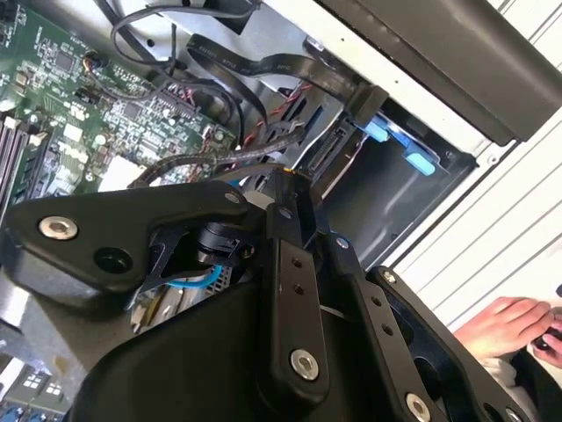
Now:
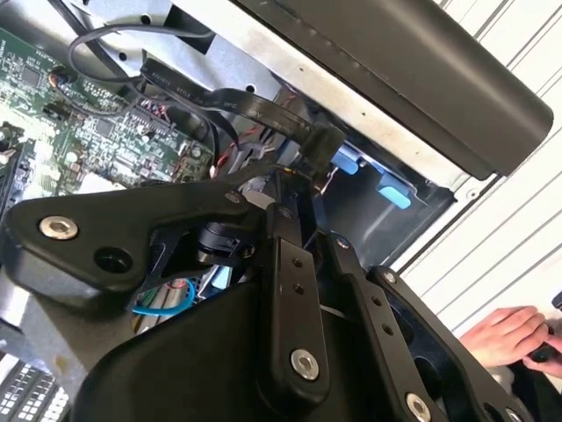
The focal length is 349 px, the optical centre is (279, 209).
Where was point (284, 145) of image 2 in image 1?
[313, 119]
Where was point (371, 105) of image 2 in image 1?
[405, 73]
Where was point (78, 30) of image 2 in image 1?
[109, 16]
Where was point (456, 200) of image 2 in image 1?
[477, 166]
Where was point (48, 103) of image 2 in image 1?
[79, 87]
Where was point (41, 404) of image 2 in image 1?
hidden
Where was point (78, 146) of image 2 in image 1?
[106, 129]
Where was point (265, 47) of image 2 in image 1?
[308, 19]
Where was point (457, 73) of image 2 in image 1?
[482, 44]
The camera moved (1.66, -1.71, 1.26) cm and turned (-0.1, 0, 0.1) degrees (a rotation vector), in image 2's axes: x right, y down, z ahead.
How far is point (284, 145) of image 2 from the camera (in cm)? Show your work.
Same point in image 1: (313, 119)
Lens distortion: small
Corrected for the turn = (313, 119) rotated by (0.1, 0, -0.1) degrees = (313, 118)
Disparity in x = 313 - 284 = 29 px
Pixels from centre = 313 - 279 = 34 px
Depth = (focal length × move right - pixels from centre × move ahead) / disparity = (349 × 1.66 - 34 × 1.26) / 29 = (579.34 - 42.84) / 29 = 536.5 / 29 = 18.5 cm
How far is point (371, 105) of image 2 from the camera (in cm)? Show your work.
Same point in image 1: (405, 73)
Lens distortion: small
Corrected for the turn = (405, 73) rotated by (0.1, 0, -0.1) degrees = (405, 72)
Disparity in x = 405 - 371 = 34 px
Pixels from centre = 405 - 279 = 126 px
Depth = (focal length × move right - pixels from centre × move ahead) / disparity = (349 × 1.66 - 126 × 1.26) / 34 = (579.34 - 158.76) / 34 = 420.58 / 34 = 12.4 cm
